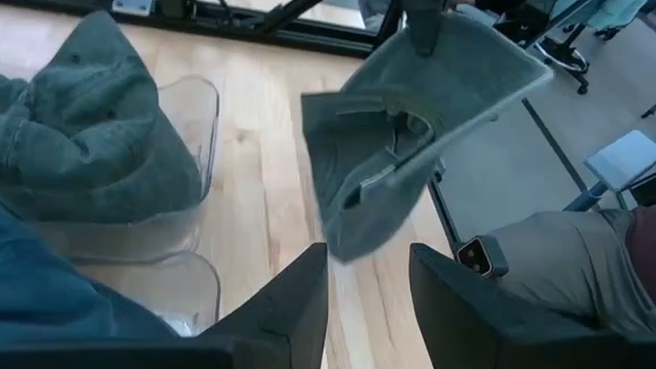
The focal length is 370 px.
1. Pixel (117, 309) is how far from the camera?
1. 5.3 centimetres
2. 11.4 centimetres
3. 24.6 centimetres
3. 24.6 centimetres
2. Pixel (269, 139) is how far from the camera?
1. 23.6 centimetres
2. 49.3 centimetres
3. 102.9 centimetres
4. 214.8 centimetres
2. 49.3 centimetres
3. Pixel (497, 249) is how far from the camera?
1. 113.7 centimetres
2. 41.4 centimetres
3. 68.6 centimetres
2. 41.4 centimetres
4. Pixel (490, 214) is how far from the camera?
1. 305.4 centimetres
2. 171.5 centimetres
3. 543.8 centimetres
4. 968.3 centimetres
2. 171.5 centimetres
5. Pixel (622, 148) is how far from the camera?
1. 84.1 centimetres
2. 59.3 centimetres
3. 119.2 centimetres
1. 84.1 centimetres
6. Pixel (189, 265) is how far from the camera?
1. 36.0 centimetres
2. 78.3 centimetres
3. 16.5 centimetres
1. 36.0 centimetres
